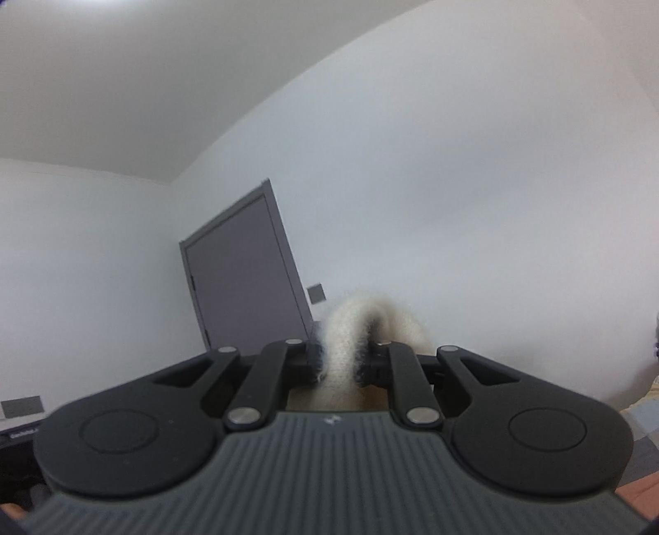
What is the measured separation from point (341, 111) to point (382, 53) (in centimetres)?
38.5

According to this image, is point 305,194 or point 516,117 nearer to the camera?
point 516,117

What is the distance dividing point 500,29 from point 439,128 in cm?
66.4

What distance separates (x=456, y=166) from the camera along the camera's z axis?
118.9 cm

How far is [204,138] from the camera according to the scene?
1713 mm

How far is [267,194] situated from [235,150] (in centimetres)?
41.1

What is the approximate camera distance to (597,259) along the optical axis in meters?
0.93

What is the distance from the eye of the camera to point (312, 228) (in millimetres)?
1514

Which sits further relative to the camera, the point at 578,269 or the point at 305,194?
the point at 305,194

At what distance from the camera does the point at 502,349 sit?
112.7 cm

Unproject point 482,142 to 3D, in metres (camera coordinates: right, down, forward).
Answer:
(0.626, -0.488, 1.131)

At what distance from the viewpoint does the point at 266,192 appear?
162.4 centimetres

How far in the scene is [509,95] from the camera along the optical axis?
104.6cm

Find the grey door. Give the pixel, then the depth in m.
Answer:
[244,280], 1.775 m

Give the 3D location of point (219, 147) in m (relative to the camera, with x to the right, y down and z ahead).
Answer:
(-0.748, -0.705, 1.776)

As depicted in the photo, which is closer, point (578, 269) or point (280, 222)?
point (578, 269)

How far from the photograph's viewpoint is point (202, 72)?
1.22m

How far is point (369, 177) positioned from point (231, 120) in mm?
965
